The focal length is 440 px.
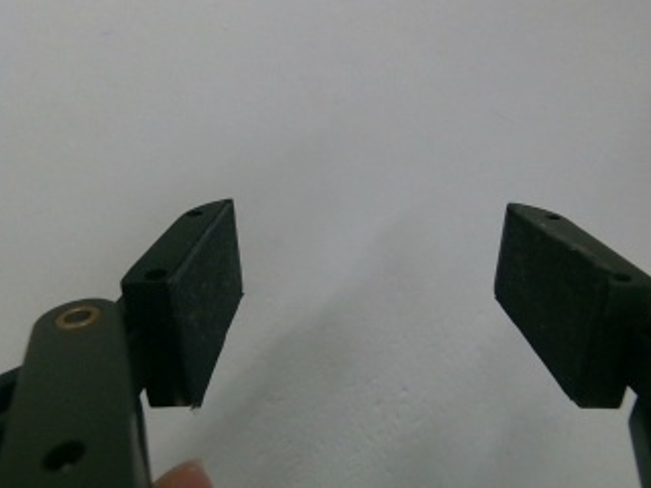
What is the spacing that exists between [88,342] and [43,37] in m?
0.215

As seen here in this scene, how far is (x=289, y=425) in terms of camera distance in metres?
0.129

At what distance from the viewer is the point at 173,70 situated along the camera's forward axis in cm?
20.7

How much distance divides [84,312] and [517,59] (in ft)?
0.706

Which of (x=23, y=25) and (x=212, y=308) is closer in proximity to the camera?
(x=212, y=308)

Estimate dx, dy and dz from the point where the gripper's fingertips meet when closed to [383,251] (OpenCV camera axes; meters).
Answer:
(0.012, 0.007, 0.050)

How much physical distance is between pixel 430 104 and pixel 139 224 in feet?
0.430

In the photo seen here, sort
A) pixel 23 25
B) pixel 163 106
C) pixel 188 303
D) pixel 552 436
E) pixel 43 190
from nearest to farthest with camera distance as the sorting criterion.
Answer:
pixel 188 303 → pixel 552 436 → pixel 43 190 → pixel 163 106 → pixel 23 25

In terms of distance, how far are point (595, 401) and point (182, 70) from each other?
20.5cm

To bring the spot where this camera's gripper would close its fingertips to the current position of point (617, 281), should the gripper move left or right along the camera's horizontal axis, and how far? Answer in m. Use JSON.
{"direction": "right", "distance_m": 0.040}

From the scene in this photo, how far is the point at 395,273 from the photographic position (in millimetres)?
153

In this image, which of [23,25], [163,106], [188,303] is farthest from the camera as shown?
[23,25]

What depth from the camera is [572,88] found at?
0.659 ft

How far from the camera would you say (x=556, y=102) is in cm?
19.6

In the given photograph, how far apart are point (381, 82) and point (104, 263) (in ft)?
0.455

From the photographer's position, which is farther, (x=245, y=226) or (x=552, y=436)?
(x=245, y=226)

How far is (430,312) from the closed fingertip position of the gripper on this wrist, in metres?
0.054

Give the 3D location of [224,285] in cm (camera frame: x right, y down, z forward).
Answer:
(-2.2, 0.9, 9.8)

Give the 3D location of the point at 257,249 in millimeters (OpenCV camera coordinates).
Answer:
(-24, 2, 158)

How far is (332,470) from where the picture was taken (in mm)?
123

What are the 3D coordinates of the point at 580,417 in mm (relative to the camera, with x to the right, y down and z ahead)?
(76, 52, 128)

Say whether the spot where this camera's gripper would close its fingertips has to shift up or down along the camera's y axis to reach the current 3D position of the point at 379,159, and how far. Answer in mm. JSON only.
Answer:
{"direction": "up", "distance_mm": 30}

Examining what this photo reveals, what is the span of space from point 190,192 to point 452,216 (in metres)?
0.100

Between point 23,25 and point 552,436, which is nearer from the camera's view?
point 552,436

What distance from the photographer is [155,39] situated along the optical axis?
0.718 feet

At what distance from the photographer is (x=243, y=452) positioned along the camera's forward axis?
125 millimetres

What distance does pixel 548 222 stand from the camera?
93 mm
